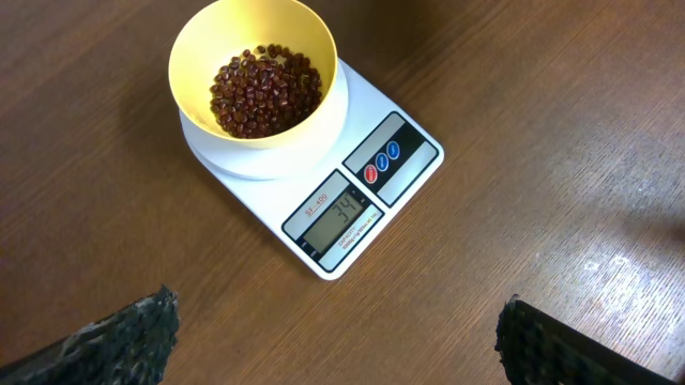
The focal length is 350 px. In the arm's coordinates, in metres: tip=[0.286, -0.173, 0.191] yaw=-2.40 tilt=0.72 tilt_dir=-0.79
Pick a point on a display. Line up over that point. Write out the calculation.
Display: at (344, 212)
Where the gripper would land: (348, 297)
Error right in the image ~ -0.004 m
Error up in the image ~ 0.068 m
Image right, in the arm's axes = (cos(yaw), sin(yaw)) = (cos(-2.40), sin(-2.40)) = (-0.737, -0.675)
Image up, in the arm's axes = (-sin(yaw), cos(yaw)) = (0.675, -0.737)
Move = error right * image right + error up * image up = -0.004 * (-0.737, -0.675) + 0.068 * (0.675, -0.737) = (0.049, -0.047) m
Target = tip + move = (0.286, -0.173) + (0.049, -0.047) = (0.335, -0.220) m
Distance to move = sqrt(0.049**2 + (-0.047)**2) = 0.068 m
Lined up already (within 0.02 m)? 0.068 >= 0.02, so no
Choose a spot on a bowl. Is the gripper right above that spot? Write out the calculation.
Bowl: at (237, 25)
Where the gripper would land: (348, 297)
Error right in the image ~ -0.090 m
Error up in the image ~ 0.208 m
Image right, in the arm's axes = (cos(yaw), sin(yaw)) = (cos(-2.40), sin(-2.40)) = (-0.737, -0.675)
Image up, in the arm's axes = (-sin(yaw), cos(yaw)) = (0.675, -0.737)
Move = error right * image right + error up * image up = -0.090 * (-0.737, -0.675) + 0.208 * (0.675, -0.737) = (0.207, -0.093) m
Target = tip + move = (0.286, -0.173) + (0.207, -0.093) = (0.493, -0.266) m
Distance to move = sqrt(0.207**2 + (-0.093)**2) = 0.227 m
Lined up (within 0.02 m)? 0.227 >= 0.02, so no
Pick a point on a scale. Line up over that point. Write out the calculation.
Scale: at (326, 187)
Where the gripper would land: (348, 297)
Error right in the image ~ -0.018 m
Error up in the image ~ 0.088 m
Image right, in the arm's axes = (cos(yaw), sin(yaw)) = (cos(-2.40), sin(-2.40)) = (-0.737, -0.675)
Image up, in the arm's axes = (-sin(yaw), cos(yaw)) = (0.675, -0.737)
Move = error right * image right + error up * image up = -0.018 * (-0.737, -0.675) + 0.088 * (0.675, -0.737) = (0.073, -0.053) m
Target = tip + move = (0.286, -0.173) + (0.073, -0.053) = (0.359, -0.226) m
Distance to move = sqrt(0.073**2 + (-0.053)**2) = 0.090 m
Lined up already (within 0.02 m)? 0.090 >= 0.02, so no
